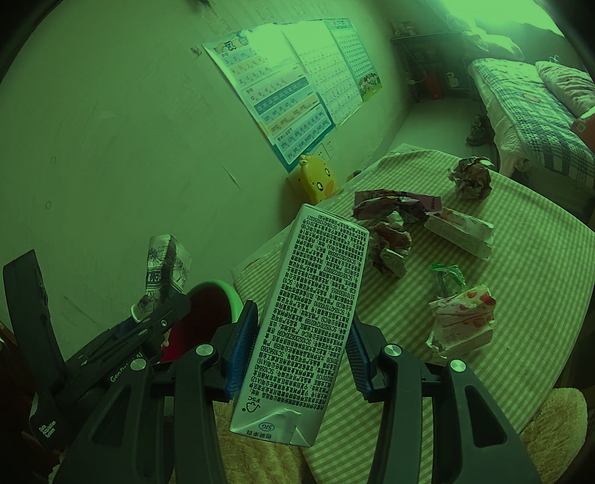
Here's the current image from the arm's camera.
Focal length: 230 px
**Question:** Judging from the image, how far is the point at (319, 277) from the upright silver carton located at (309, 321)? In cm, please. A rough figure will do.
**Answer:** 2

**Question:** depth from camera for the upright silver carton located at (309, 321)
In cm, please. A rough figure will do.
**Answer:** 9

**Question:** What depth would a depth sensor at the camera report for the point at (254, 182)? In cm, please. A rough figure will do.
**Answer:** 72

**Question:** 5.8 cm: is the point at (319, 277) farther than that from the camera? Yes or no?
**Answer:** Yes

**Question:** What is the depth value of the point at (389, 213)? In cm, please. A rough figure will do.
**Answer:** 34

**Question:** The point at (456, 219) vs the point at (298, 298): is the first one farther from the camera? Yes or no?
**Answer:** Yes

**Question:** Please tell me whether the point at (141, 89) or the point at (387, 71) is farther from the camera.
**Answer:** point at (387, 71)

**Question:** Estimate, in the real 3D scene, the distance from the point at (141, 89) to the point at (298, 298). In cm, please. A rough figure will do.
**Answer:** 68

